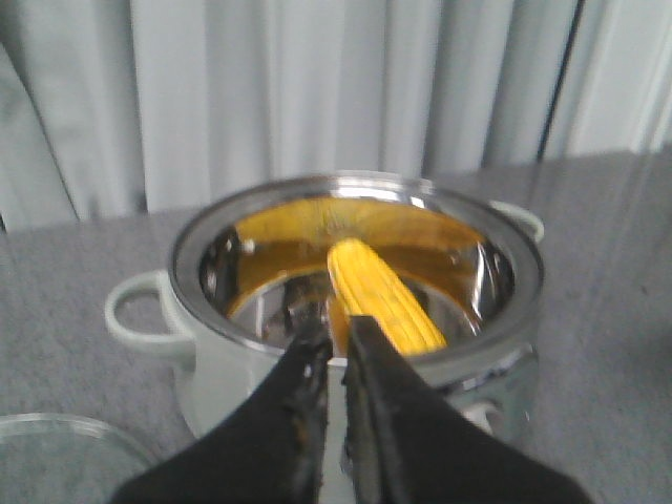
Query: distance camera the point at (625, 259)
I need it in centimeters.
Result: 61.9 cm
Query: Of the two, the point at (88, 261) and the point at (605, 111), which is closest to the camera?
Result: the point at (88, 261)
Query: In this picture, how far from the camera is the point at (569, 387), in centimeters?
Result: 43.3 cm
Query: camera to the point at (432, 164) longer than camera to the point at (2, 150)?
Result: yes
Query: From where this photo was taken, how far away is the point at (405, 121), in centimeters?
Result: 73.9 cm
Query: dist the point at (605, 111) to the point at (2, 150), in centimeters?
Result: 85.6 cm
